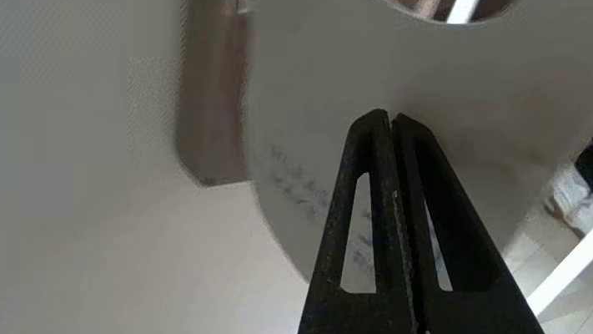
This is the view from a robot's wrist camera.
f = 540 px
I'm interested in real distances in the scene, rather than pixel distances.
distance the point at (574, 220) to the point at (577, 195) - 7.5 centimeters
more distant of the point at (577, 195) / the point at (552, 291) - the point at (577, 195)
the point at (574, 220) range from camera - 147.6 centimeters
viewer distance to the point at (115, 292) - 27.7 centimeters
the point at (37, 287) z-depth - 24.9 centimeters
